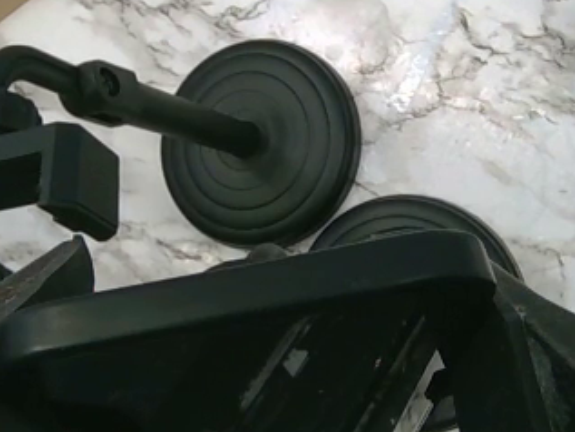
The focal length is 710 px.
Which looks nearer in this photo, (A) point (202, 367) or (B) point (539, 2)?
(A) point (202, 367)

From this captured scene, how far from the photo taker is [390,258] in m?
0.09

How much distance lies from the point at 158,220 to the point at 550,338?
335 mm

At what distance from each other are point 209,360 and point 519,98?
0.27 m

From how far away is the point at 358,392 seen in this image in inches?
4.71

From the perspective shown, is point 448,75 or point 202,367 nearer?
point 202,367

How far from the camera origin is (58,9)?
44.7 cm

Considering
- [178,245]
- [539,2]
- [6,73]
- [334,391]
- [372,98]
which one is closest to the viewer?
[334,391]

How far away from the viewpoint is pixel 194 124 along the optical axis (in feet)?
1.01

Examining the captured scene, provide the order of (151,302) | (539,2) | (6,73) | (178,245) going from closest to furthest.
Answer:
(151,302) → (6,73) → (539,2) → (178,245)

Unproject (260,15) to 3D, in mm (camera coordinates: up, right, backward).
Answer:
(111, -15, -390)

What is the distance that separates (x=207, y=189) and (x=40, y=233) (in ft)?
0.42

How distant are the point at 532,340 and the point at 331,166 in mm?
266

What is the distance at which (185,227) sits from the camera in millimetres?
402

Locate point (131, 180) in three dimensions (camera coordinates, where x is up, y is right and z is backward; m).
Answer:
(0.021, -0.091, -0.418)

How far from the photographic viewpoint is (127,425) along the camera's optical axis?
115 millimetres

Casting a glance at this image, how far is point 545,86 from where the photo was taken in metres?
0.33

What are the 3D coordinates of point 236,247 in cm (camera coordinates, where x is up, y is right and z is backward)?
(-1.7, -2.7, -38.6)

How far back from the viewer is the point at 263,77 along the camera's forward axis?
1.220 ft

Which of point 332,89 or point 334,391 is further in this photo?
point 332,89

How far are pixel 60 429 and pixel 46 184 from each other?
0.242 feet

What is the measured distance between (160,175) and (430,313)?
1.064 ft

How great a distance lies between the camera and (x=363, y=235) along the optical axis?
35.1 cm
